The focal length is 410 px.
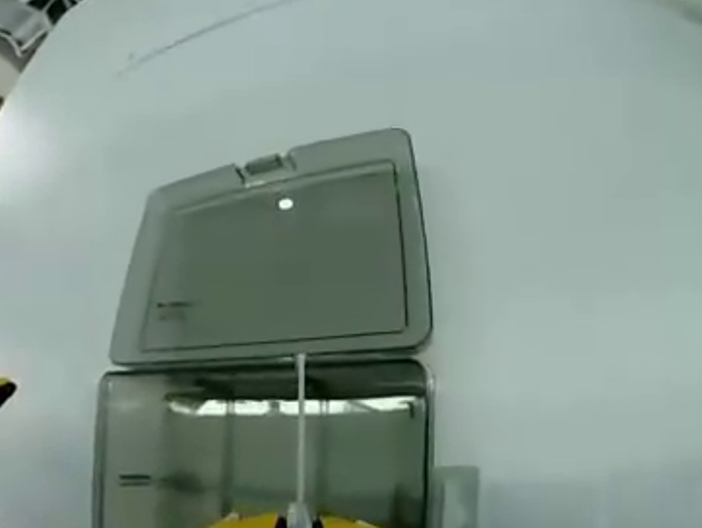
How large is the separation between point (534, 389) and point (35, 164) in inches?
22.04

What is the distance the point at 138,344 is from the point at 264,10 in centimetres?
35.0

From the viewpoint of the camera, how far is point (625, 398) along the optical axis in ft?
0.491

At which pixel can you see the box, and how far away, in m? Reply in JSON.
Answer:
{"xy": [121, 482], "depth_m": 0.162}

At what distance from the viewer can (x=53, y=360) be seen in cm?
25.2

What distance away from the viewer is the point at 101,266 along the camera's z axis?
272 millimetres

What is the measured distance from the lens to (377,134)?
0.204 m

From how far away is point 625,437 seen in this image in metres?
0.142

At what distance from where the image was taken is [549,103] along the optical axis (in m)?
0.224

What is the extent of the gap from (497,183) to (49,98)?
2.131 feet

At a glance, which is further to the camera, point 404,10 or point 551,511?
point 404,10

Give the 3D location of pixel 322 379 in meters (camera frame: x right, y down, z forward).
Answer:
(-0.012, 0.049, 0.171)

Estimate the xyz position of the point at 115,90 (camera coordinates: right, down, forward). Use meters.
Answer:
(-0.260, -0.215, 0.391)

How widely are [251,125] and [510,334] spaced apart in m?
0.222

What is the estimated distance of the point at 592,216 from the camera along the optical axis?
0.189m

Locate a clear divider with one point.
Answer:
(299, 445)

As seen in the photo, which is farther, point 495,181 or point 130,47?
point 130,47

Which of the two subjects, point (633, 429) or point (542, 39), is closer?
point (633, 429)

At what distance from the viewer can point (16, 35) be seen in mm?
2103
